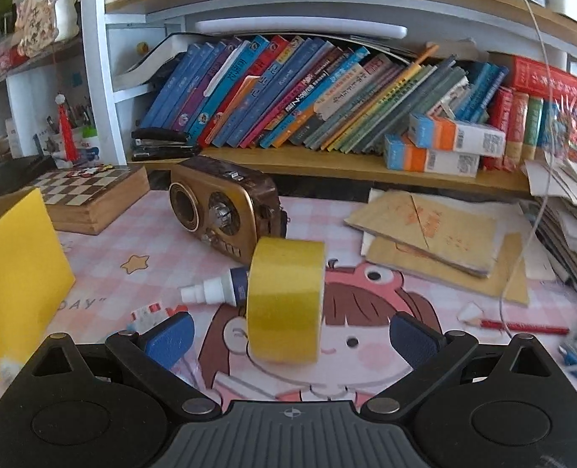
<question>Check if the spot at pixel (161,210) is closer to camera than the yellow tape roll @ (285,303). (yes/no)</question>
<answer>No.</answer>
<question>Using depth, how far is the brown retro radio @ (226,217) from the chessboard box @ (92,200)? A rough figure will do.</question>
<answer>23 cm.</answer>
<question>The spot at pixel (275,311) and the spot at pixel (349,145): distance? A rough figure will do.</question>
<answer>38 cm.</answer>
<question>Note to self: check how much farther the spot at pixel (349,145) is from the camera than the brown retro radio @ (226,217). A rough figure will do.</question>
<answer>19 cm.</answer>
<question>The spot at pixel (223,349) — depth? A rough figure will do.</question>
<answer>23 cm.</answer>
